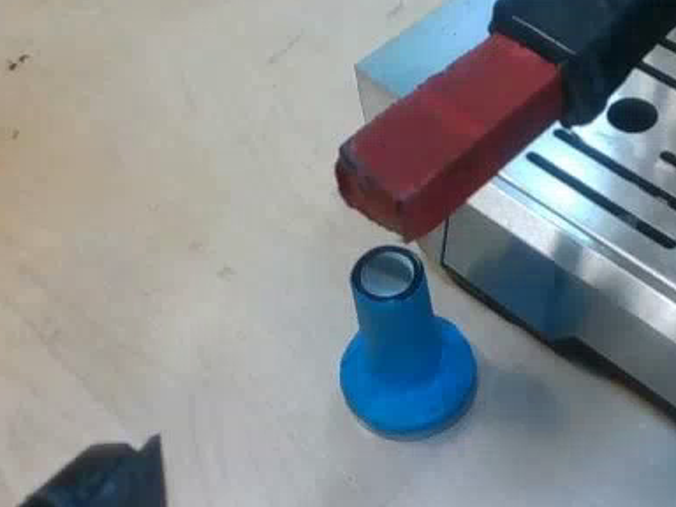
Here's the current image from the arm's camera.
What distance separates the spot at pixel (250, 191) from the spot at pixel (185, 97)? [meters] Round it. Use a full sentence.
Taking depth into account, the spot at pixel (250, 191) and the spot at pixel (185, 97) are 0.07 m apart.

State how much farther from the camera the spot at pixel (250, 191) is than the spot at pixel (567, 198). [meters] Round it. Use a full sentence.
Subtracting the depth of the spot at pixel (567, 198) from that of the spot at pixel (250, 191) gives 0.10 m.

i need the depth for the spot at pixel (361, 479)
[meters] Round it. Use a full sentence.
Looking through the camera, the spot at pixel (361, 479) is about 0.38 m away.

